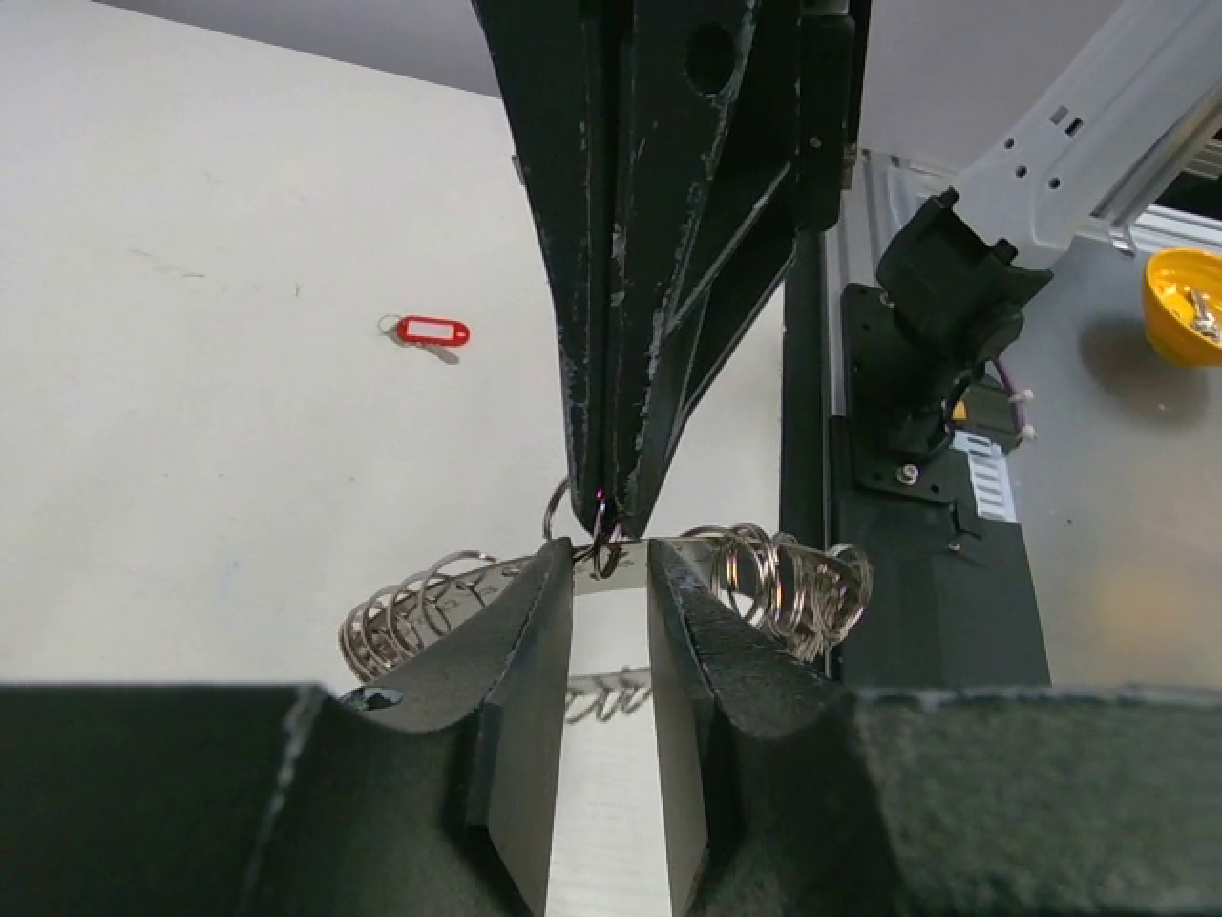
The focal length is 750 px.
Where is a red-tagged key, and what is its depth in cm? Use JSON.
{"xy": [436, 333], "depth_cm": 51.0}
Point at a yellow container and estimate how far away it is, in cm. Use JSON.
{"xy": [1184, 306], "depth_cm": 63.2}
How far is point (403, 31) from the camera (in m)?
0.697
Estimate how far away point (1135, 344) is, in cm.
63.3
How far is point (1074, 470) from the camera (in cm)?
53.9
